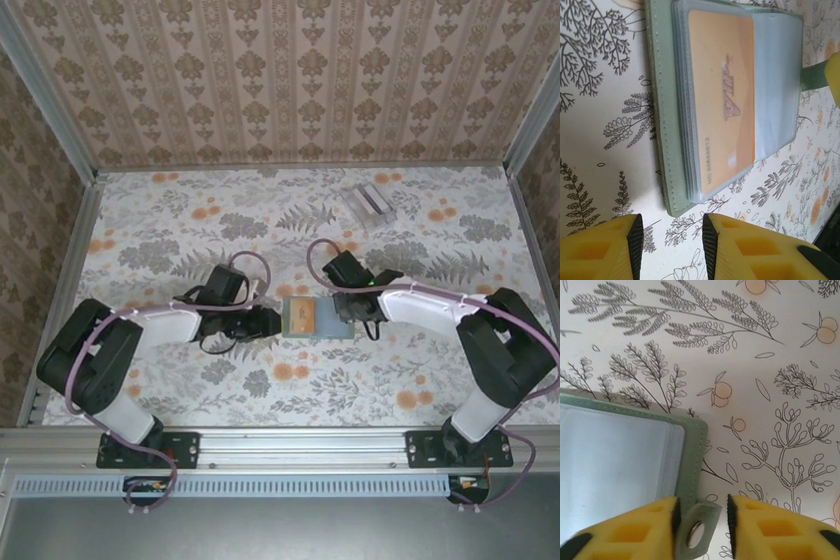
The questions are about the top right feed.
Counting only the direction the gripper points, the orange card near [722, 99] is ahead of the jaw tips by 0.043 meters.
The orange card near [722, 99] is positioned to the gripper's right.
